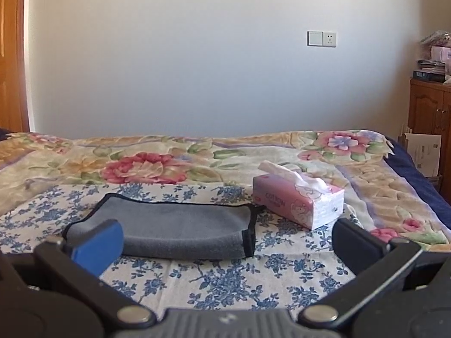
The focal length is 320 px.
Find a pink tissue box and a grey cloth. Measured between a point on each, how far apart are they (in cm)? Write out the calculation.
Pink tissue box: pixel (307, 207), depth ≈ 51.2 cm
Grey cloth: pixel (157, 230), depth ≈ 50.6 cm
Difference in the image plane ≈ 25.2 cm
Depth difference = 51.2 − 50.6 = 0.6 cm
Total distance = √(difference in the image plane² + depth difference²) = √(25.2² + 0.6²) = 25.2 cm
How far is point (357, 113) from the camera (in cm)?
181.8
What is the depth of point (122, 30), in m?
1.781
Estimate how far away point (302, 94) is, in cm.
181.7
